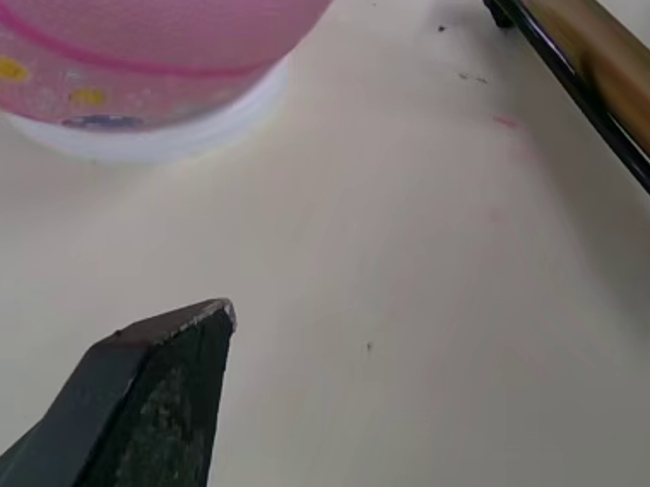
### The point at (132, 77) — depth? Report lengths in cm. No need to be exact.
19 cm.

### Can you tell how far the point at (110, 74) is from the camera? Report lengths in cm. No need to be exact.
18 cm.

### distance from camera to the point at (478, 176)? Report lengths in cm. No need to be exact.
25 cm.

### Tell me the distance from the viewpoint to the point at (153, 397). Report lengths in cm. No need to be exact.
7 cm.

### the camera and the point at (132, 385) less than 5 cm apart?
No.

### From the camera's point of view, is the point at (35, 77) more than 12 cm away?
Yes.

